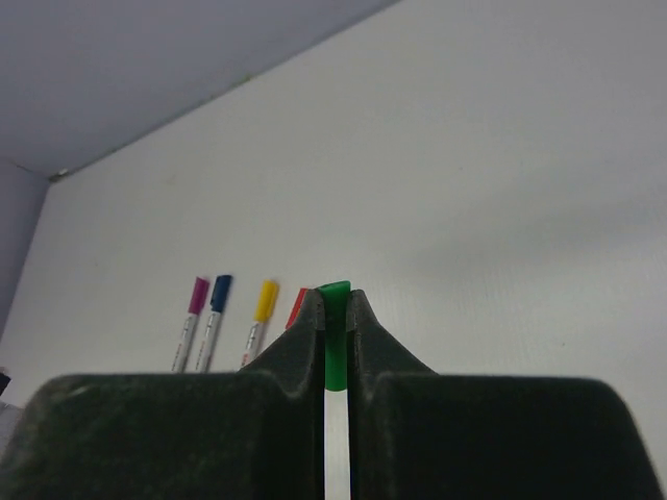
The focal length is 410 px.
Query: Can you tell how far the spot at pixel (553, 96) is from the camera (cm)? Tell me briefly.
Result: From the lens, the spot at pixel (553, 96) is about 33.3 cm away.
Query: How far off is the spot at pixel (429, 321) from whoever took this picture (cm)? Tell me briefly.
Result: The range from the camera to the spot at pixel (429, 321) is 31.9 cm.
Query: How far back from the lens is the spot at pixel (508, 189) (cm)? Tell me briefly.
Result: The depth of the spot at pixel (508, 189) is 32.5 cm.
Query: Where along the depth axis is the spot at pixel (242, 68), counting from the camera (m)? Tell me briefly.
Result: The spot at pixel (242, 68) appears at a camera distance of 0.588 m.
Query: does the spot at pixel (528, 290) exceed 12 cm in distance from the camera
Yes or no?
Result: yes
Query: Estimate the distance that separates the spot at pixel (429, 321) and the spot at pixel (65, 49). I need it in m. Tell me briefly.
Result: The distance from the spot at pixel (429, 321) to the spot at pixel (65, 49) is 0.606 m.
